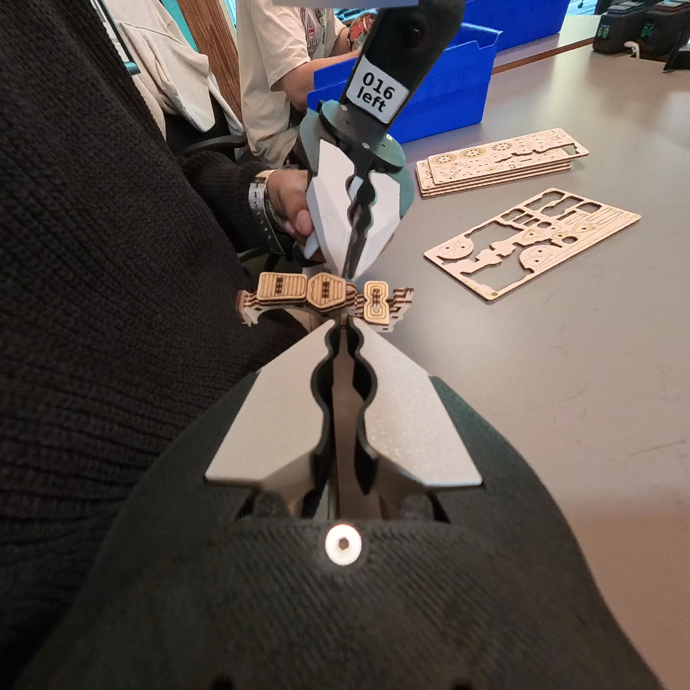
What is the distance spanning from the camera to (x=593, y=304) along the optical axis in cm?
21.4

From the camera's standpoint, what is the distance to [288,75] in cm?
79.0

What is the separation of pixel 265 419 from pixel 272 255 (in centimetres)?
27.7

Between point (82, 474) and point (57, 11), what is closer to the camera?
point (82, 474)

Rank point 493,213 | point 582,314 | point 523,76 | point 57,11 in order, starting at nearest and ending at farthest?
point 57,11 < point 582,314 < point 493,213 < point 523,76

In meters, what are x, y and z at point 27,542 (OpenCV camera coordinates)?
(-0.095, 0.059, 0.086)

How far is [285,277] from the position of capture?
0.139 meters

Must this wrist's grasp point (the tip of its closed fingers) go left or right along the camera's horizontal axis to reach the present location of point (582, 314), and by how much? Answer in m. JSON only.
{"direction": "right", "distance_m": 0.172}

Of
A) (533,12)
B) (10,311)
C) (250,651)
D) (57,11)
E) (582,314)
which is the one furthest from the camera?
(533,12)

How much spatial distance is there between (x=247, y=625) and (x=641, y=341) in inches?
10.10

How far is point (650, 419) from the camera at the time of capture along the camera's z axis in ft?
0.523

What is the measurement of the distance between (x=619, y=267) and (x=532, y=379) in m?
0.133

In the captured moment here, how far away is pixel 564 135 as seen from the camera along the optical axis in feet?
1.180

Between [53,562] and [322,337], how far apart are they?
11.3 centimetres

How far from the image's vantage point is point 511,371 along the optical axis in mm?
196

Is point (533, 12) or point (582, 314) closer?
point (582, 314)

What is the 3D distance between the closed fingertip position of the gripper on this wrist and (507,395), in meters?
0.120

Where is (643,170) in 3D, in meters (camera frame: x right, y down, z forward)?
(0.310, -0.181, 0.301)

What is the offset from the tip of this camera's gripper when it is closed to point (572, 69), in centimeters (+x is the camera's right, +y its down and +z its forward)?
(42.6, -50.1, 38.9)

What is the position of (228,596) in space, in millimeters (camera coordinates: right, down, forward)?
(-18, 38, 44)

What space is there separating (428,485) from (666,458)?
0.556 feet

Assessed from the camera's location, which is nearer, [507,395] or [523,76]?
[507,395]

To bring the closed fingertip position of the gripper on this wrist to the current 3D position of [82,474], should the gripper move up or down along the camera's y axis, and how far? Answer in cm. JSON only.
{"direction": "down", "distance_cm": 6.0}

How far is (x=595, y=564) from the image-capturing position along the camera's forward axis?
129 millimetres

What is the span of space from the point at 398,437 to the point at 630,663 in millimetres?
48

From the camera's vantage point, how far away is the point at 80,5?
0.157 meters

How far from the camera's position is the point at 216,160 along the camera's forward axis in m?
0.296
